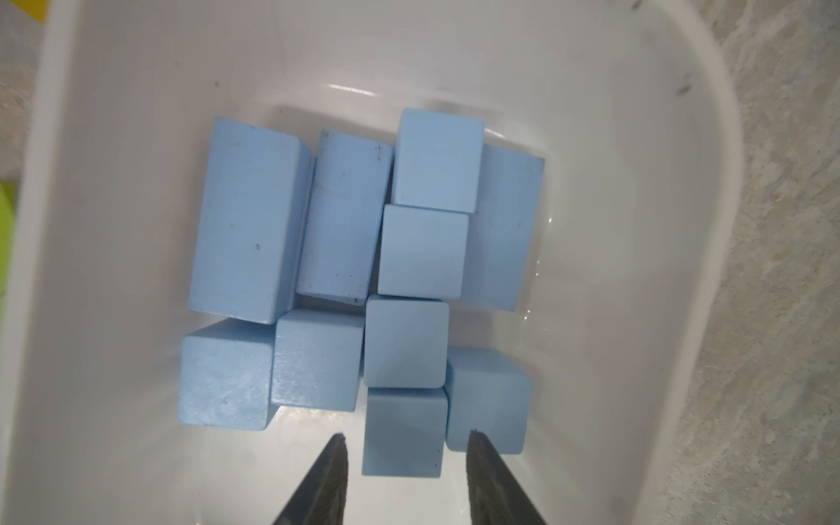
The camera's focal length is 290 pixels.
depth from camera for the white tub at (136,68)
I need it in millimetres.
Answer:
75 mm
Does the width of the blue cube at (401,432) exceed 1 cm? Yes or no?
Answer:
yes
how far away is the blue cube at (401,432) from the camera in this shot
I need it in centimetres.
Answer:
10.8 cm
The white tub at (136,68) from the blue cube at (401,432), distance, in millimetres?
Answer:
127 mm
